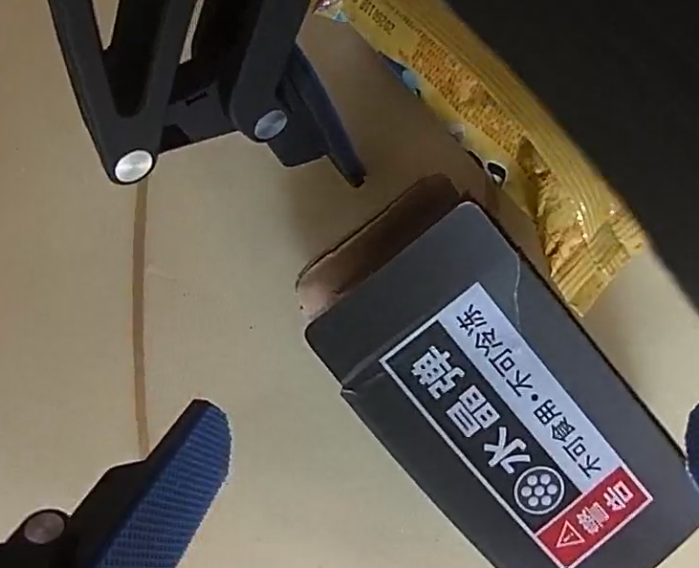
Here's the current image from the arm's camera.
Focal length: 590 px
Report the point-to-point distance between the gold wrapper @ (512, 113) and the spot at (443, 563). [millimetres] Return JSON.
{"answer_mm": 119}
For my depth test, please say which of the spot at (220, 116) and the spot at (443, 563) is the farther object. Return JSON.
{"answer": "spot at (443, 563)"}
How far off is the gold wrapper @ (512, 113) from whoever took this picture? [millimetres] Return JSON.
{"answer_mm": 119}
